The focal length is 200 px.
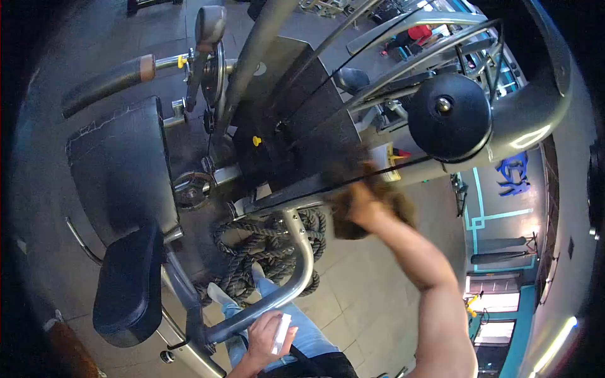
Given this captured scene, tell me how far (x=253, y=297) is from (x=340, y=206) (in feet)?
3.434

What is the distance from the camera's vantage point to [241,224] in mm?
1174

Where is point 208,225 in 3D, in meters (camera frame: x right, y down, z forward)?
(-0.622, 0.234, 1.111)

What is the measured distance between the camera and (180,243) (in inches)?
39.13

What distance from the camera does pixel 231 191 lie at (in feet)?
3.786

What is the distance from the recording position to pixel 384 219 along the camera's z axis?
1.080 ft

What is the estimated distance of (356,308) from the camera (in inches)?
63.38

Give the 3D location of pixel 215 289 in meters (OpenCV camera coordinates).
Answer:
(-0.559, 0.623, 0.990)

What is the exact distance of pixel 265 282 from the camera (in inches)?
38.96

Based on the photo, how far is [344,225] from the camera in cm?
43.6

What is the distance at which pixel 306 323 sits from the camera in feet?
1.893

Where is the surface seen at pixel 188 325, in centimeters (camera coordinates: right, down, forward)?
(-57.8, 67.8, 64.9)

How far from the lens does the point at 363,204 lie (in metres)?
0.342
